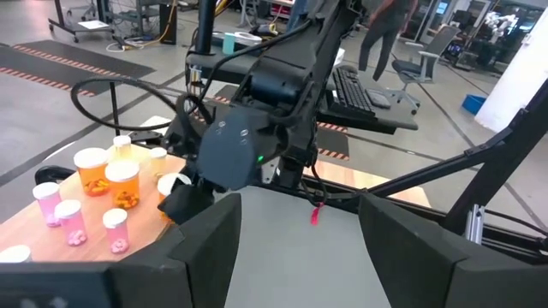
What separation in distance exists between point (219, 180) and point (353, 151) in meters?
2.349

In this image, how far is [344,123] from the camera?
924 mm

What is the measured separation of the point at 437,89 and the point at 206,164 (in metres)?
5.547

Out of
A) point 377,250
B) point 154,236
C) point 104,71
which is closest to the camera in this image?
point 377,250

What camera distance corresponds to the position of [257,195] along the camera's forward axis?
583 millimetres

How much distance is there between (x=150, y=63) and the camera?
3264 millimetres

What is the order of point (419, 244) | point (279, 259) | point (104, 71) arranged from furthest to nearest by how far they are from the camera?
point (104, 71)
point (279, 259)
point (419, 244)

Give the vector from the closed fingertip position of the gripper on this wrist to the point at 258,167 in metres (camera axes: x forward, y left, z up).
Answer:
(0.155, 0.028, 0.009)

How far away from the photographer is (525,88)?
319.7 cm

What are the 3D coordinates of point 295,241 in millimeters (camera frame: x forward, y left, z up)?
(505, -35, -155)

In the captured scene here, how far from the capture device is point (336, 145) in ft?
8.259

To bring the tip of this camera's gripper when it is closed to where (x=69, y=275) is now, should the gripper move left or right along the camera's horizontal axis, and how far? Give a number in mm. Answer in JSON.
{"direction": "left", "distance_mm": 36}

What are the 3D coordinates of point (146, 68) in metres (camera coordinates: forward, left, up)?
(3.147, 1.481, 1.012)

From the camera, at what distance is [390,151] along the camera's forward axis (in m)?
2.631

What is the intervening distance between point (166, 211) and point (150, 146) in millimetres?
388

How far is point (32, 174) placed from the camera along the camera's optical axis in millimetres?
1577

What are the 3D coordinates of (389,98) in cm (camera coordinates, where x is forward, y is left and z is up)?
(109.5, -44.6, 22.9)

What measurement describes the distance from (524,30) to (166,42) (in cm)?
569.2

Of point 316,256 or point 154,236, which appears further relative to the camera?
point 316,256

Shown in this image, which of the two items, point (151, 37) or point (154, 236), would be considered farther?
point (151, 37)

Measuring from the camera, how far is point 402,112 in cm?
102.8

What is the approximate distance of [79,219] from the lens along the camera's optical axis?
354 millimetres

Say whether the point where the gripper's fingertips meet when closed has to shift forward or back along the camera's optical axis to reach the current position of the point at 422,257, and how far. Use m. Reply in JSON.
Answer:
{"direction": "back", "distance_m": 0.042}

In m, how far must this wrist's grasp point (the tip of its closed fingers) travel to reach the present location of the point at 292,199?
0.491

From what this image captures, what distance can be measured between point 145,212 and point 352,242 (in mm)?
372

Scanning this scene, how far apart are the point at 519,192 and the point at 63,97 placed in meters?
4.035

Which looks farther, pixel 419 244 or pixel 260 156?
pixel 260 156
